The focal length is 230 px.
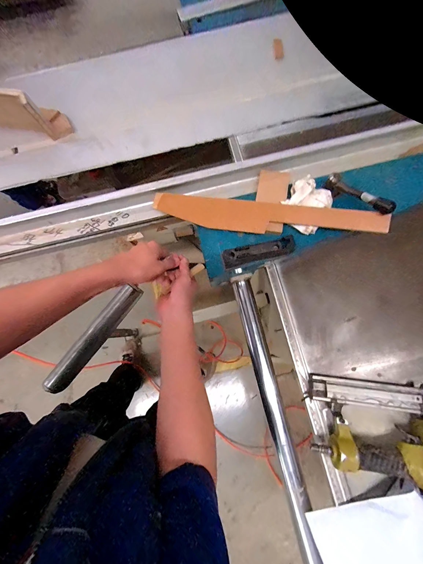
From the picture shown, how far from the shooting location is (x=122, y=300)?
52.8cm

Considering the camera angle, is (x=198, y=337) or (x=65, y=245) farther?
(x=198, y=337)

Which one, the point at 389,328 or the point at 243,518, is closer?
the point at 389,328

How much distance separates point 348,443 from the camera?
399 mm

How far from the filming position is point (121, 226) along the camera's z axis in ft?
1.68

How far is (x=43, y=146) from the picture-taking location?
0.63m

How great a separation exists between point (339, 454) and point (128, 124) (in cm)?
96.4

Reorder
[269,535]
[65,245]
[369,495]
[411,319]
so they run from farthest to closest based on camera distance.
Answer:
1. [269,535]
2. [65,245]
3. [411,319]
4. [369,495]

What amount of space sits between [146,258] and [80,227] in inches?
8.64

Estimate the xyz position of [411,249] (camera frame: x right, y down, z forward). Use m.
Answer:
(0.410, -0.066, 0.476)

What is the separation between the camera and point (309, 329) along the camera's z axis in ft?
1.59

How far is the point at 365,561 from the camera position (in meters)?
0.40

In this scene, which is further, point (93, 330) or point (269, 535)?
point (269, 535)

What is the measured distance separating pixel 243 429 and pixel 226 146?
1280mm

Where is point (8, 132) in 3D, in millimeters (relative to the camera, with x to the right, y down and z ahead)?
(-584, -429, 667)

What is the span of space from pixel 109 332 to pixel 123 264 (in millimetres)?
244

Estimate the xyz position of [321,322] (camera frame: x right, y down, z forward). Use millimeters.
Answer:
(230, 86, 487)

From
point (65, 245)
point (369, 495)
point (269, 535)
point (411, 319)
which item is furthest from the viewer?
point (269, 535)

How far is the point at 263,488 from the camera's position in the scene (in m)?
1.15

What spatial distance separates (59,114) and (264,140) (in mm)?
562

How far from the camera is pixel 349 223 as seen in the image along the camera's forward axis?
44.9cm

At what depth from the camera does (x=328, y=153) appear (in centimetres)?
49.4

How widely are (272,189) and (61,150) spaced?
60.7cm
